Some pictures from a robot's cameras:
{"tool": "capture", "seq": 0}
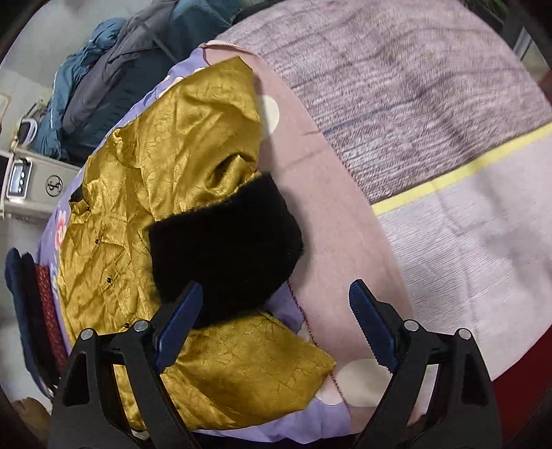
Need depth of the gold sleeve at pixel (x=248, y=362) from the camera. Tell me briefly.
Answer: Somewhere near 154 mm.
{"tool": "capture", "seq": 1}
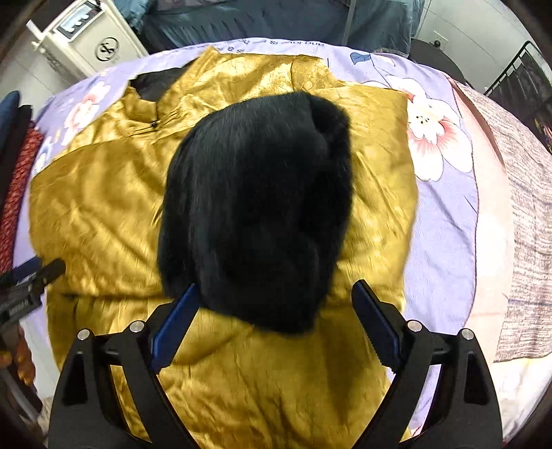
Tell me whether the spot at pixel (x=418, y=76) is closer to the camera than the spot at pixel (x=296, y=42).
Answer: Yes
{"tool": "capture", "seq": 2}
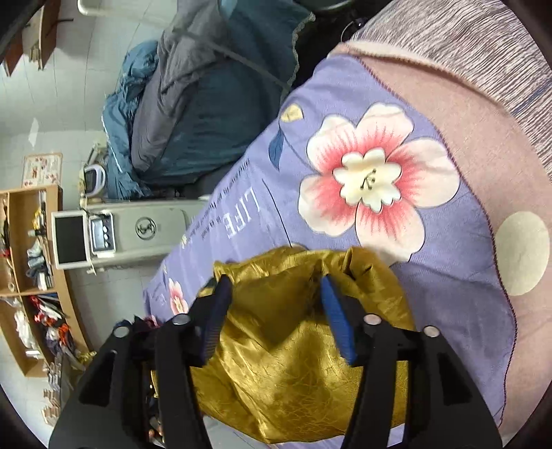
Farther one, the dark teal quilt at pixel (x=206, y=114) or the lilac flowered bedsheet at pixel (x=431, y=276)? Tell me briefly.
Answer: It's the dark teal quilt.
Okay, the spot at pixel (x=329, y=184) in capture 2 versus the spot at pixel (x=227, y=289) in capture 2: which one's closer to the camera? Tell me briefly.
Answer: the spot at pixel (x=227, y=289) in capture 2
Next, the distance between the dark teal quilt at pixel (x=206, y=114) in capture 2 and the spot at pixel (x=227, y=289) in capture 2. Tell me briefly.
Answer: Close to 700 mm.
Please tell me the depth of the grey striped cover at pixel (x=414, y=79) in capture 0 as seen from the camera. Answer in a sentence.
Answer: The camera is 128 mm from the grey striped cover at pixel (x=414, y=79) in capture 0.
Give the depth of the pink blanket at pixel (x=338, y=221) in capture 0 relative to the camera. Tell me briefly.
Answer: That's 156 mm.
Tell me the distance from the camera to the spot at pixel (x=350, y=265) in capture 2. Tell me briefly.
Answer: 147 mm from the camera.
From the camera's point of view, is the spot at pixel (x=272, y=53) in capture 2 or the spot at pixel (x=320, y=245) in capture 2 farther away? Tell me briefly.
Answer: Looks like the spot at pixel (x=272, y=53) in capture 2.
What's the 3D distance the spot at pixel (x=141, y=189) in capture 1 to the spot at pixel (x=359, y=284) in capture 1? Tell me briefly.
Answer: That's roughly 196 mm.
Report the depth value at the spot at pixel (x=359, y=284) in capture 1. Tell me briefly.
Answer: Close to 104 mm.
